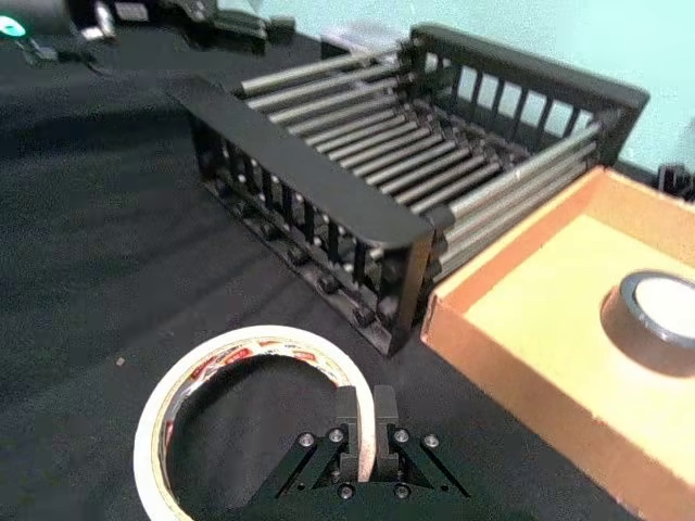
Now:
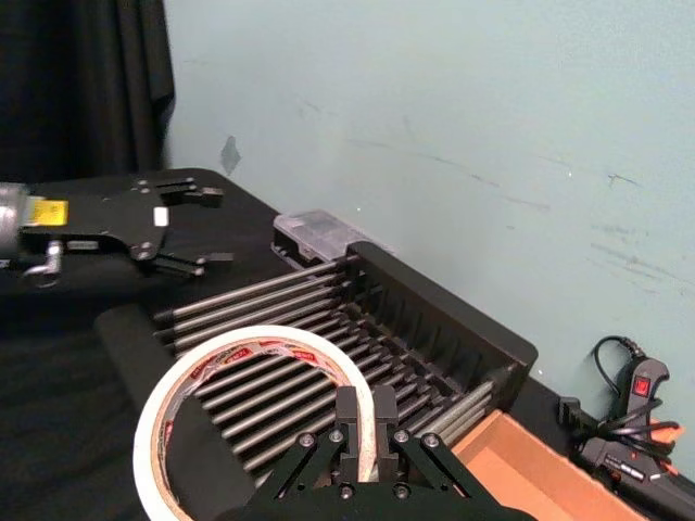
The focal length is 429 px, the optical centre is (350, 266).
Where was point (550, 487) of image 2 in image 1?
[656, 238]
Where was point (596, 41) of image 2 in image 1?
out of view
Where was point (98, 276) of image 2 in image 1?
[146, 100]
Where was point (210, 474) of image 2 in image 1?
[324, 181]
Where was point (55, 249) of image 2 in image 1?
[104, 11]
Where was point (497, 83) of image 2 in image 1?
out of view
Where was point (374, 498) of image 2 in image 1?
on the gripper
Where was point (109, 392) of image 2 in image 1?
[186, 186]
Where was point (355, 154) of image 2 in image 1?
out of view
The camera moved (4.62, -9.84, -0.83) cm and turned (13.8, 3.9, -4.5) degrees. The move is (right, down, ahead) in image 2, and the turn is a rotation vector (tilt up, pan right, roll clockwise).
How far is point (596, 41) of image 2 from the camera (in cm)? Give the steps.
Match in image 1: out of view, so can't triangulate
Depth ≈ 33.9 cm
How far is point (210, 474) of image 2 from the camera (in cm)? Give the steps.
Match in image 1: (324, 181)
Lens distortion: small
With the camera's turn undone = (324, 181) rotated by (-13.8, -3.9, 4.5) degrees = (298, 282)
Disparity in y = 282 - 474 = -192 px
Pixels from centre = 282 - 266 = 16 px
Depth = (focal length × move down - pixels from centre × move ahead) / disparity = (429 × (-9.84) - 16 × (-0.83)) / (-192) = (-4221.36 - (-13.28)) / (-192) = -4208.08 / (-192) = 21.9 cm
